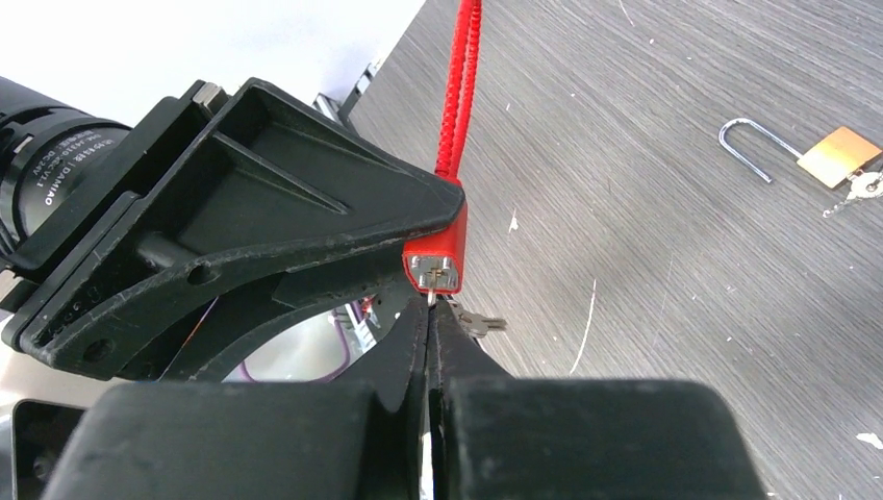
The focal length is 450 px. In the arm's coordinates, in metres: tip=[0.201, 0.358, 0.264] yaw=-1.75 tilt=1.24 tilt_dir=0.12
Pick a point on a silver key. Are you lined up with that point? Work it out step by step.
Silver key: at (865, 188)
Spot straight below the gripper: (650, 344)
Offset right in the picture ≈ 0.133 m
Offset up in the picture ≈ 0.083 m
Picture right, in the arm's axes = (cos(yaw), sin(yaw)) = (cos(-1.75), sin(-1.75)) = (-0.178, -0.984)
Picture up, in the arm's axes = (-sin(yaw), cos(yaw)) = (0.984, -0.178)
Move = offset right * picture right + offset up * picture up = 0.133 * (-0.178, -0.984) + 0.083 * (0.984, -0.178) = (0.058, -0.146) m
New position = tip + move = (0.201, 0.358) + (0.058, -0.146) = (0.259, 0.212) m
Length of the move = sqrt(0.058^2 + (-0.146)^2) = 0.157 m
Lined up (within 0.02 m)? 0.157 >= 0.02, so no
